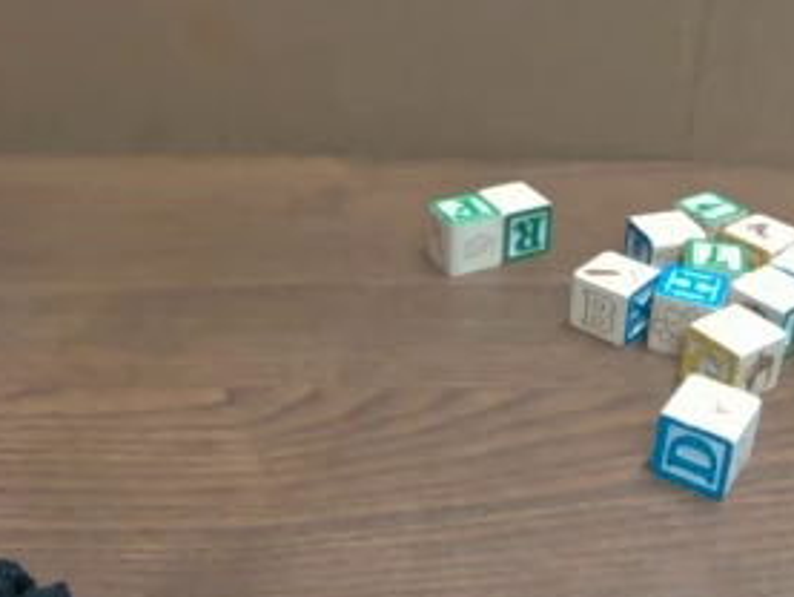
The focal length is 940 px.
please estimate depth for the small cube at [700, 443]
~34.2 cm
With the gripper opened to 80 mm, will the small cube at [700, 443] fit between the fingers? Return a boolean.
true
